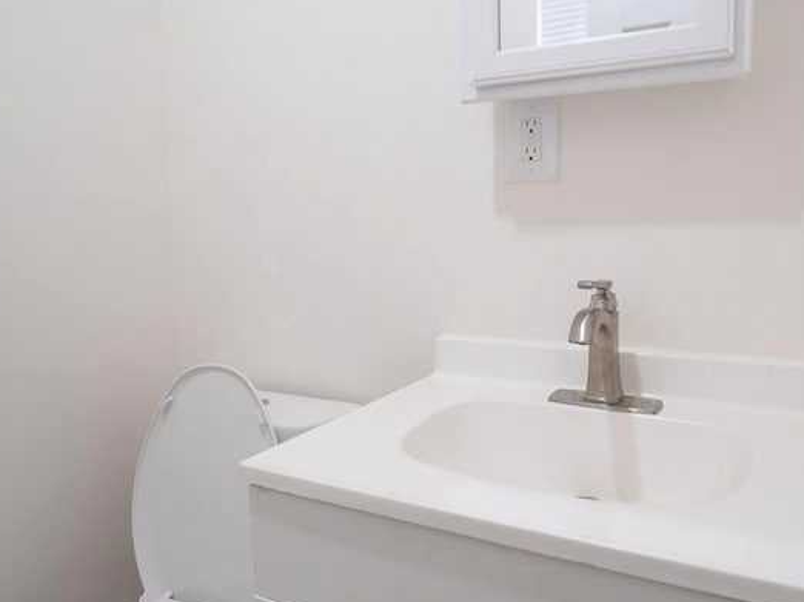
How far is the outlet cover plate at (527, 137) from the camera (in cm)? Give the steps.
Opposite edges: (531, 101), (531, 184)
Real size: about 12.9 cm
Apparent size = 184 - 101 = 83 px
Focal length: about 640 px
Distance = focal length * real size / apparent size = 640 * 12.9 / 83 = 99.5 cm
